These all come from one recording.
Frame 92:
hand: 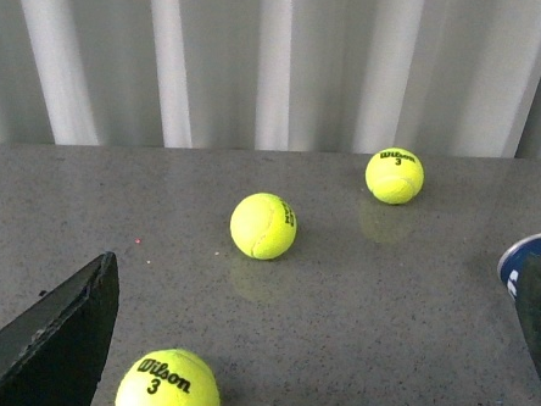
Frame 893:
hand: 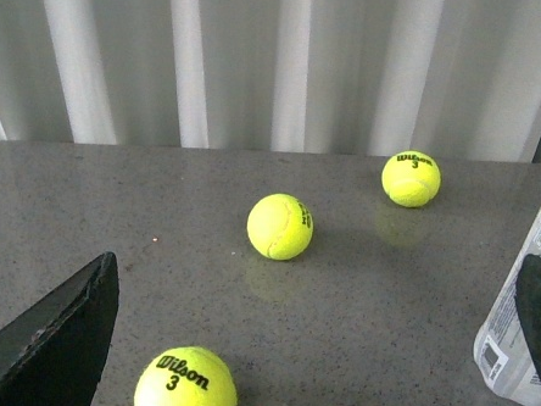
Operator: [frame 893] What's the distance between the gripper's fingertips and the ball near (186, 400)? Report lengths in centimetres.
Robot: The straight-line distance between the gripper tips and the ball near (186, 400) is 24.9 centimeters.
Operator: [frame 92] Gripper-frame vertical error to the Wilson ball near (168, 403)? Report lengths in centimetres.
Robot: On the wrist cam picture, the Wilson ball near (168, 403) is away from where the fingers aim, vertically, by 20.9 centimeters down.
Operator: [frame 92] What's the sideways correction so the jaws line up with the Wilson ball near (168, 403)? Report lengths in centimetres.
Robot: The side offset from the fingertips to the Wilson ball near (168, 403) works out to 7.2 centimeters left.
